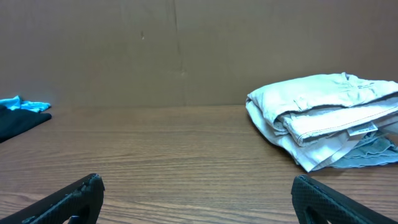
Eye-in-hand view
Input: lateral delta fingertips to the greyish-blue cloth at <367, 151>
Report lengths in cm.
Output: right by 30.4 cm
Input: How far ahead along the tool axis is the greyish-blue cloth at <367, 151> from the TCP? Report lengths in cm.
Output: 22.7 cm
